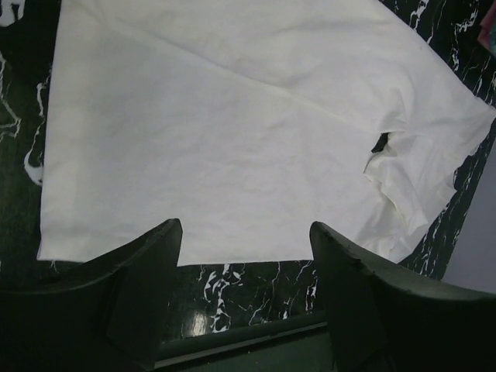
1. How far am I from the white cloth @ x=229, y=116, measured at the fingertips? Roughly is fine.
Approximately 0.17 meters.
